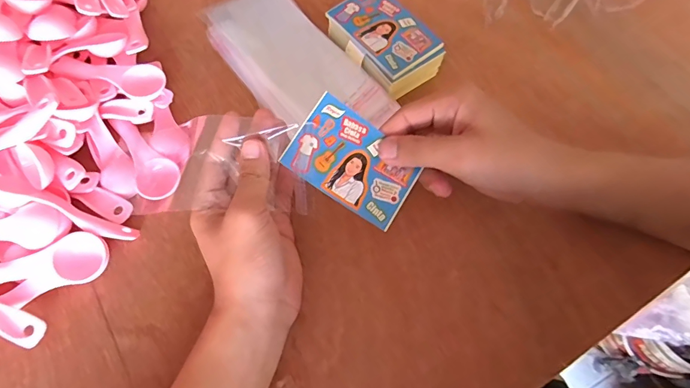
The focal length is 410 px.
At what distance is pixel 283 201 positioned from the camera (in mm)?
328

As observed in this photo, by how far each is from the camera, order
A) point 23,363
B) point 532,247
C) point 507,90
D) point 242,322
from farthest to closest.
point 507,90 → point 532,247 → point 23,363 → point 242,322

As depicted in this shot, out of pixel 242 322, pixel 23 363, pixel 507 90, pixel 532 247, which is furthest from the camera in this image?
pixel 507 90

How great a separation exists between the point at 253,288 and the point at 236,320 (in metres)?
0.021

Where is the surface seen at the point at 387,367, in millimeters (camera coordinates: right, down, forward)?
(28, 123, 298)

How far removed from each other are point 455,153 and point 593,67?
248 mm

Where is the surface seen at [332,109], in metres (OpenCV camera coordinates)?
(-0.010, -0.060, 0.288)

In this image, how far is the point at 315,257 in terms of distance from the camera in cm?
32.1

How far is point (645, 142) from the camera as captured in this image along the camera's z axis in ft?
1.306

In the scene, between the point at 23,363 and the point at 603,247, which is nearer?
the point at 23,363

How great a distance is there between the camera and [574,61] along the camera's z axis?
0.422 meters

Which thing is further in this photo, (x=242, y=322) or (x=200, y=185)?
(x=200, y=185)

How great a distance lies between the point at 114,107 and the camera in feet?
1.104

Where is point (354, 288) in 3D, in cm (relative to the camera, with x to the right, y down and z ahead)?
(0.5, 7.2, 31.6)

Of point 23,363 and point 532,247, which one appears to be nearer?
point 23,363

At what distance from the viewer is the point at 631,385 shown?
1245 millimetres

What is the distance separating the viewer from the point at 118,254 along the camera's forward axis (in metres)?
0.304

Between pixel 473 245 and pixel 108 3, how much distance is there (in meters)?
0.381

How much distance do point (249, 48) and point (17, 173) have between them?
0.219 meters

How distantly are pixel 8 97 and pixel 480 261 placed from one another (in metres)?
0.400

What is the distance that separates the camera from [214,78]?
37.8 cm

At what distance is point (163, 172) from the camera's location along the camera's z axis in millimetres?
318

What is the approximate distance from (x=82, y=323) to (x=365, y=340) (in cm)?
20.6
